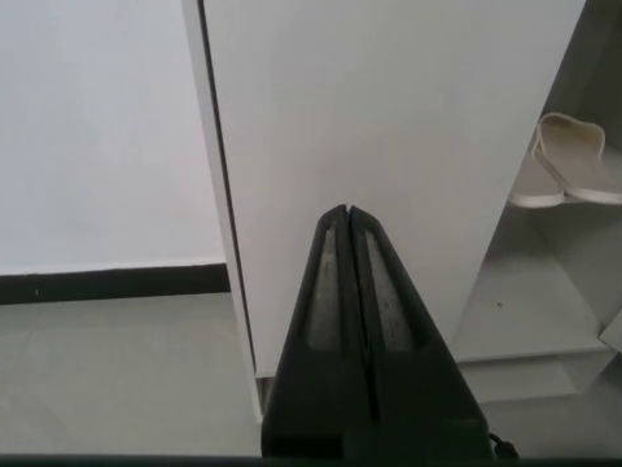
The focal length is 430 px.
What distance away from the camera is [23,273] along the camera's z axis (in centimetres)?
71.3

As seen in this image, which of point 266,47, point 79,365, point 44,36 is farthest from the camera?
point 79,365

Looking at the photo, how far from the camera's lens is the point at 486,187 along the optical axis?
0.34m

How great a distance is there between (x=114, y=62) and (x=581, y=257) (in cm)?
68.0

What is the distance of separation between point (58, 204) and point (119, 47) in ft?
0.88

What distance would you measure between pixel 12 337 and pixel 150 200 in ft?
1.12

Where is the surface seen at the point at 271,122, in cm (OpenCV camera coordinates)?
(-2.5, -7.1, 27.3)

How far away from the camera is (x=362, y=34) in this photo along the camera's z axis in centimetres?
24.5

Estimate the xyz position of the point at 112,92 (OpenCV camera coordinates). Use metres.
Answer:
(-0.248, -0.176, 0.533)

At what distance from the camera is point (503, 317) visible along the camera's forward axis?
0.58 metres

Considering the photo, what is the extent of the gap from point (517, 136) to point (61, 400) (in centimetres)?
69.0

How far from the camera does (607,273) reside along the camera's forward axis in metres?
0.56

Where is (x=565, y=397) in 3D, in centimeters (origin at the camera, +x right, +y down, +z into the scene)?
(38.7, 24.9, 63.4)

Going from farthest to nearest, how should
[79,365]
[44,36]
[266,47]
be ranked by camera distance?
1. [79,365]
2. [44,36]
3. [266,47]

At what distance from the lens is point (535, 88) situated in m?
0.28

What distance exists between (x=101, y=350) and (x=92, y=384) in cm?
5.7

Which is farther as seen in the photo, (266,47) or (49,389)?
(49,389)

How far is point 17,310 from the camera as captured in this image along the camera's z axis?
29.02 inches

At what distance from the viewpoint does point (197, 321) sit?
28.53 inches

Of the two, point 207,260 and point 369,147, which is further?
point 207,260

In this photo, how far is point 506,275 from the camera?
0.63m

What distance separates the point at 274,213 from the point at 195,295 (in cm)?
48.8

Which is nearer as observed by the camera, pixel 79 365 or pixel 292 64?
pixel 292 64
